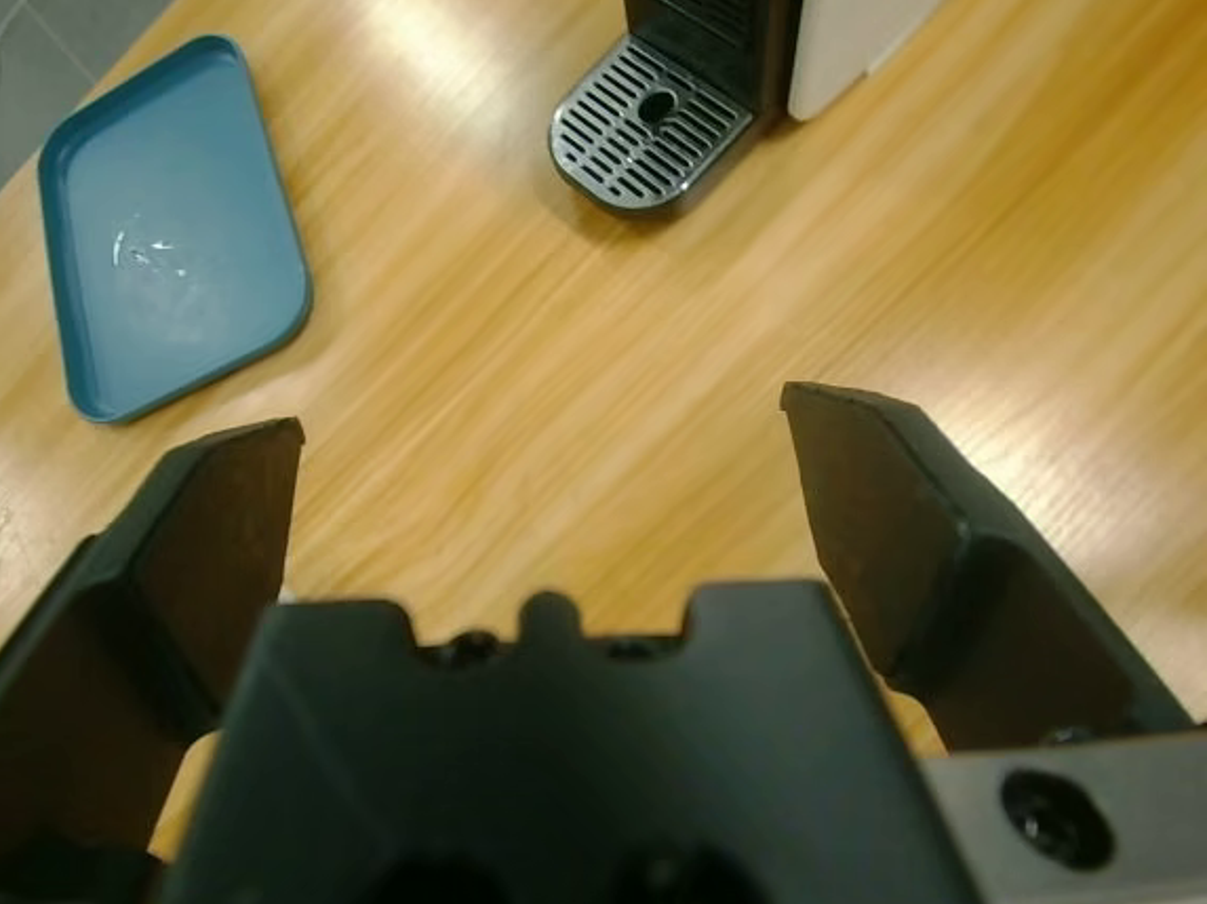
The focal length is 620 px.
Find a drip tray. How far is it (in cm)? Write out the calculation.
Pixel: (643, 127)
Edges: (585, 193), (690, 75)
Apparent size = √((690 - 585)² + (193 - 75)²) = 158 px
Actual size ≈ 7.5 cm
Distance = focal length × actual size / apparent size = 620 × 7.5 / 158 = 29.4 cm
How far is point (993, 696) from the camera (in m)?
0.075
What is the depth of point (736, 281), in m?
0.303
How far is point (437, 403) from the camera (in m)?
0.330
